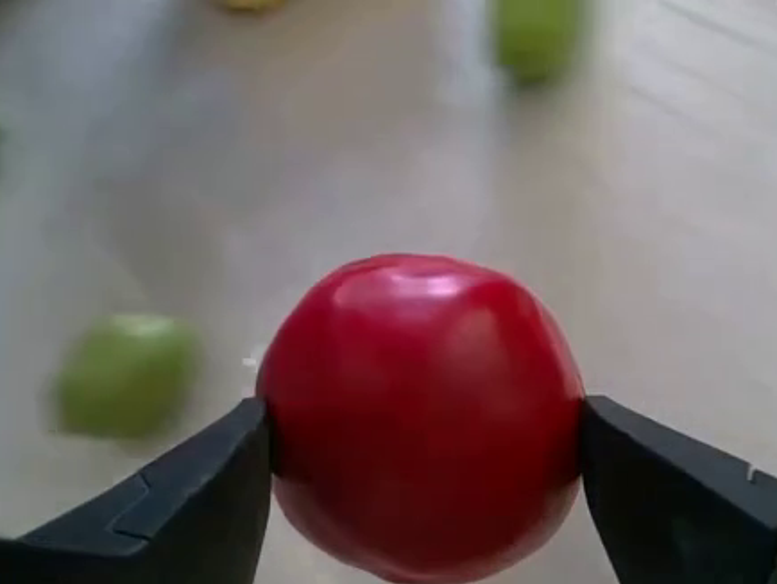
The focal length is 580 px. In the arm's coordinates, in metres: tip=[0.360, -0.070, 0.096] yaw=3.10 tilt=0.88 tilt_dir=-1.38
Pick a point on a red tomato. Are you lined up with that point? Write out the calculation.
Red tomato: pixel (421, 416)
Where the gripper would land if lowered vertically: (435, 423)
Gap right in the image: about 0.000 m
Gap up in the image: about -0.003 m
Image right, in the arm's axes = (cos(yaw), sin(yaw)) = (cos(3.10), sin(3.10)) = (-0.999, 0.042)
Image up, in the arm's axes = (-sin(yaw), cos(yaw)) = (-0.042, -0.999)
Move = gap right * image right + gap up * image up = 0.000 * (-0.999, 0.042) + (-0.003) * (-0.042, -0.999) = (0.000, 0.003) m
Target = tip + move = (0.360, -0.070) + (0.000, 0.003) = (0.360, -0.067) m
Distance to move = sqrt(0.000^2 + 0.003^2) = 0.003 m
Lined up (within 0.02 m)? 0.003 < 0.02, so yes
